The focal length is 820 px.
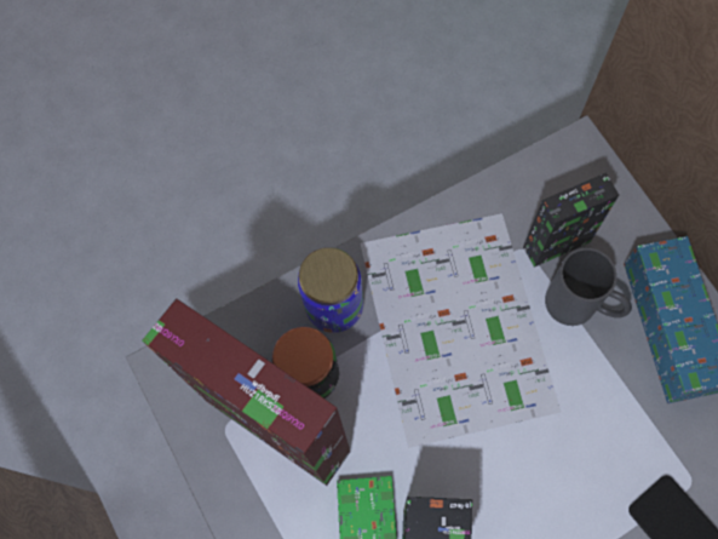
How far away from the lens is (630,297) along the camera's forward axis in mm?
1128

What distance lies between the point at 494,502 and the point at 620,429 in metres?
0.195

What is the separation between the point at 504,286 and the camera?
1139mm

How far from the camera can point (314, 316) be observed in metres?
1.073

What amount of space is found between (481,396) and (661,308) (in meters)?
0.263

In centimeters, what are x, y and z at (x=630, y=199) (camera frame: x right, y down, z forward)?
(39.7, -10.3, 118.0)

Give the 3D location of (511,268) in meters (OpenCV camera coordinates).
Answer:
(0.216, -0.002, 1.148)

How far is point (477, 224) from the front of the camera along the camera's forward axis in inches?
46.17

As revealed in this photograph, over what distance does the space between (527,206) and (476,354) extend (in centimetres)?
23.6

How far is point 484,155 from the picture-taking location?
192.5cm

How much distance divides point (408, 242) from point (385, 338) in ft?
0.476

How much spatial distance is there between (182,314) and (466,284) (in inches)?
18.08

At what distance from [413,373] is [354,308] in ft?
0.416

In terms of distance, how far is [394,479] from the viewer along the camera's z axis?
41.42 inches

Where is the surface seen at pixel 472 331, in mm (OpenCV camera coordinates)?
(156, 85, 1117)

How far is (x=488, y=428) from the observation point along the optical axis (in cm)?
107.0

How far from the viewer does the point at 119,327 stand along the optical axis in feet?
5.929

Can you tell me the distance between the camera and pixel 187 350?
805 mm
